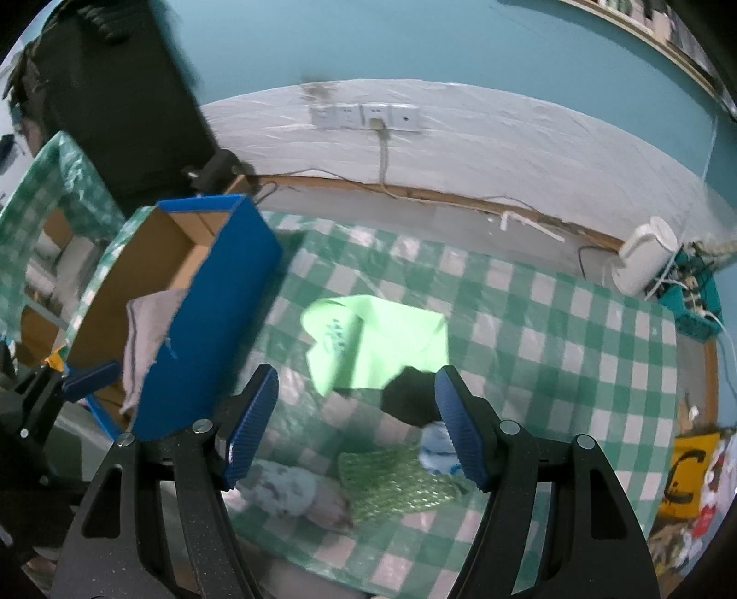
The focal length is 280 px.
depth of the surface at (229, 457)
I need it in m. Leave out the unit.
0.065

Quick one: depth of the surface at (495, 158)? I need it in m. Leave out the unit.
0.670

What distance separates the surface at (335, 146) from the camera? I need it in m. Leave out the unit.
0.847

